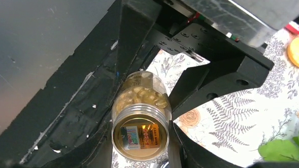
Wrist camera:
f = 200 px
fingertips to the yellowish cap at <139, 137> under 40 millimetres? yes
